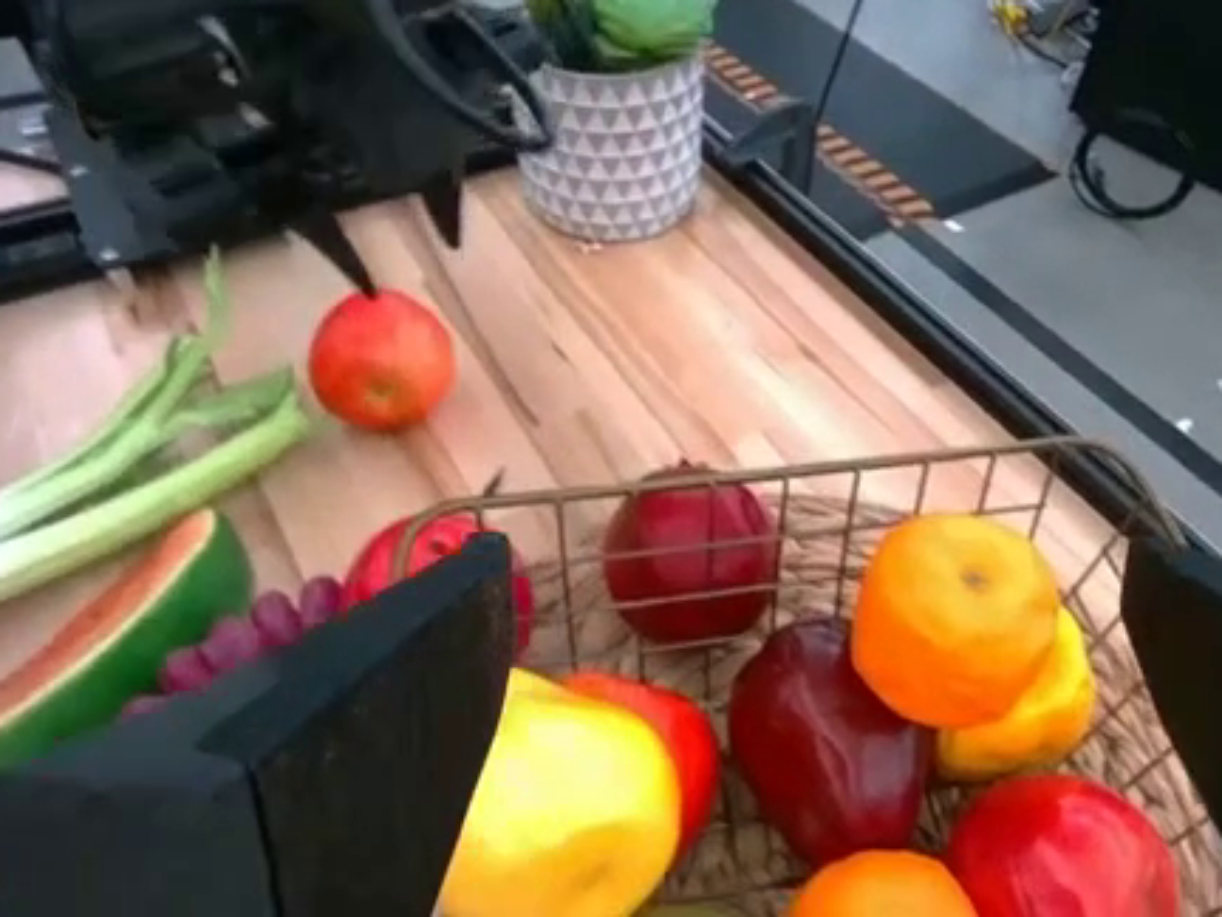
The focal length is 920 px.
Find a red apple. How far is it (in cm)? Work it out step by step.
Position in the image: (1059, 856)
Edge pixels: (951, 846), (1164, 846)
Size in pixels = 1164 - 951 = 213 px
Physical size: about 7.2 cm
Depth = focal length * physical size / size in pixels = 920 * 7.2 / 213 = 31.1 cm
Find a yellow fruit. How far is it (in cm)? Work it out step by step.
Position in the image: (991, 748)
Edge pixels: (966, 780), (1087, 661)
Size in pixels = sqrt((1087 - 966)^2 + (780 - 661)^2) = 170 px
Physical size: about 6.6 cm
Depth = focal length * physical size / size in pixels = 920 * 6.6 / 170 = 35.7 cm
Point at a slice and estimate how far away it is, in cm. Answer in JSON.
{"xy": [60, 694], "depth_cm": 35.8}
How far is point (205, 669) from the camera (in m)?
0.365
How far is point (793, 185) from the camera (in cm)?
72.9
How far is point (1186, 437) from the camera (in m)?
1.737
